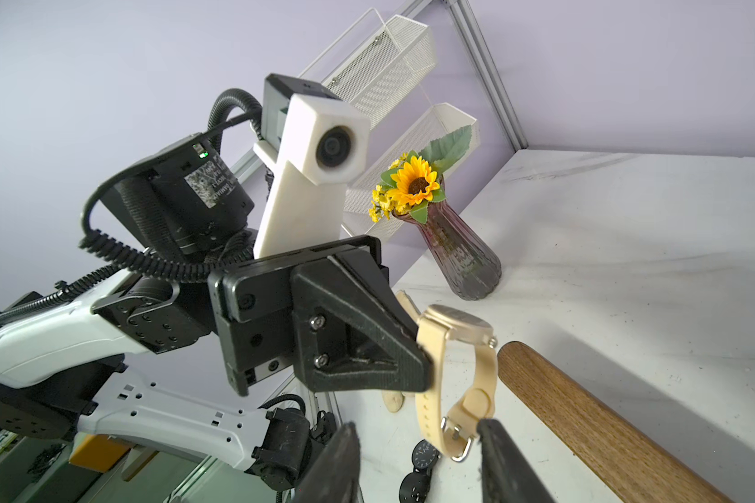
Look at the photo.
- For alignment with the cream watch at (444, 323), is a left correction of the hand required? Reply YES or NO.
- NO
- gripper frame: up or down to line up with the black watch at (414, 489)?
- down
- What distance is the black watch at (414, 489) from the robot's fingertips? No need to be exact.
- 37 cm
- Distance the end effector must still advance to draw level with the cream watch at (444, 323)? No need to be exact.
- 4 cm
